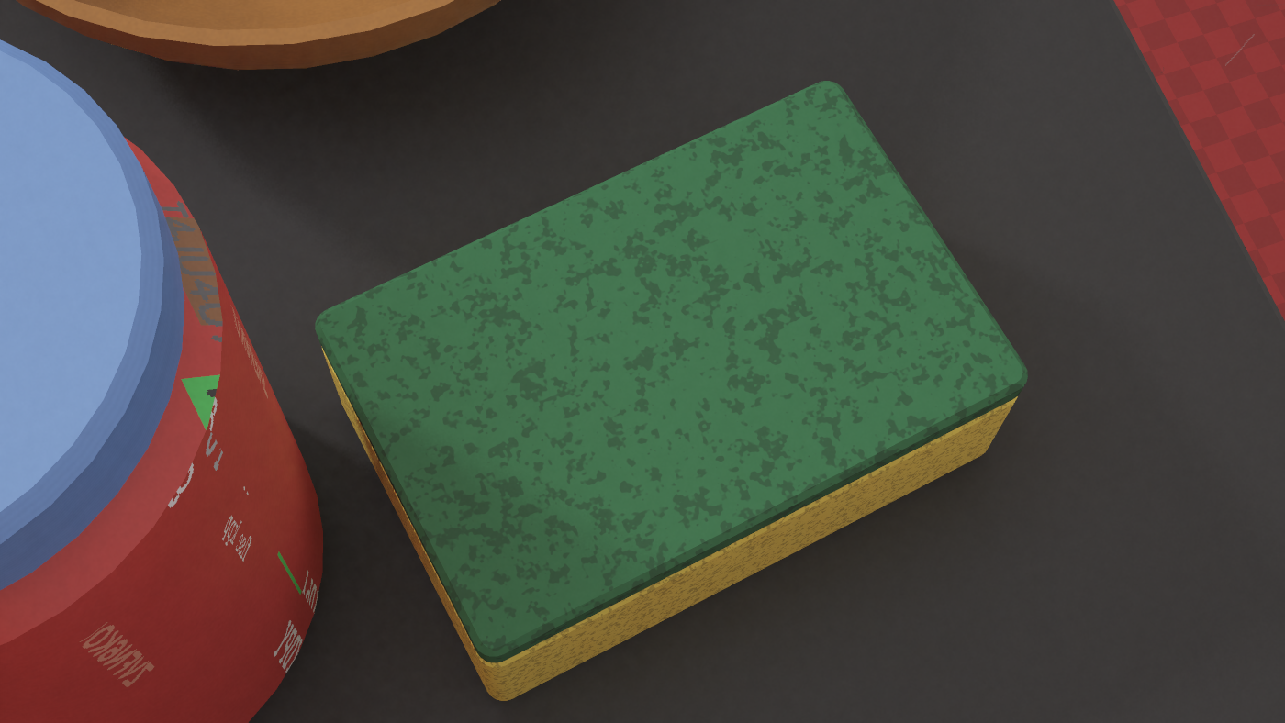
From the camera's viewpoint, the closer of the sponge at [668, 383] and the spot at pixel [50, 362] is the spot at pixel [50, 362].
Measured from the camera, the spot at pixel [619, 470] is 27.7 cm away.
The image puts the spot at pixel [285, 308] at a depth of 32.2 cm.
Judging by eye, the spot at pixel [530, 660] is 27.8 cm from the camera.
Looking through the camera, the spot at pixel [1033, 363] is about 32.2 cm away.
